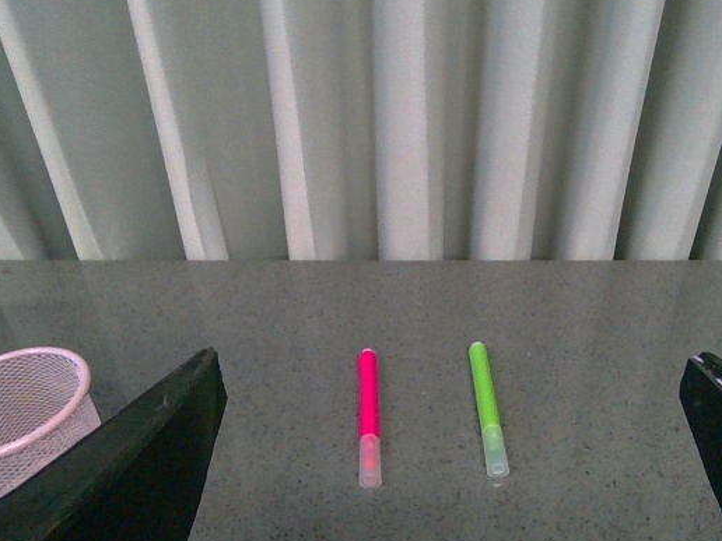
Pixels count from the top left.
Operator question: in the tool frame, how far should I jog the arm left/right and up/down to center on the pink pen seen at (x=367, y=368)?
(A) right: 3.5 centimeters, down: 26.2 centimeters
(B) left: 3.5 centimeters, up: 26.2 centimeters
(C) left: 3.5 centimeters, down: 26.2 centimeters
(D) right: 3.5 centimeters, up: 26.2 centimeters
(C)
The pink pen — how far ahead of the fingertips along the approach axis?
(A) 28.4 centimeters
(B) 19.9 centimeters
(A)
